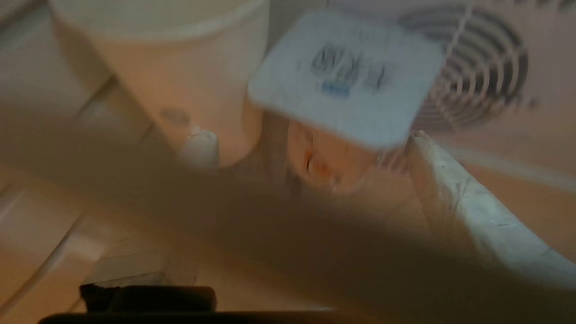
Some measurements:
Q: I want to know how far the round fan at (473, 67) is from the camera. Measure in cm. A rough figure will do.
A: 14 cm
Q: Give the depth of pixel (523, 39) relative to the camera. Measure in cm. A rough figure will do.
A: 12 cm
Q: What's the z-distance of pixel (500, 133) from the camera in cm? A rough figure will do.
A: 17 cm
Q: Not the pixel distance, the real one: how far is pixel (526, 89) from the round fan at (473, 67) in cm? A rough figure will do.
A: 3 cm
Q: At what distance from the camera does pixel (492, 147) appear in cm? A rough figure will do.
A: 18 cm
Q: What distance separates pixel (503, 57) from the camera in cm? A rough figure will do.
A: 13 cm
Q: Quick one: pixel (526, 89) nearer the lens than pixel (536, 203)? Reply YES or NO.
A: YES
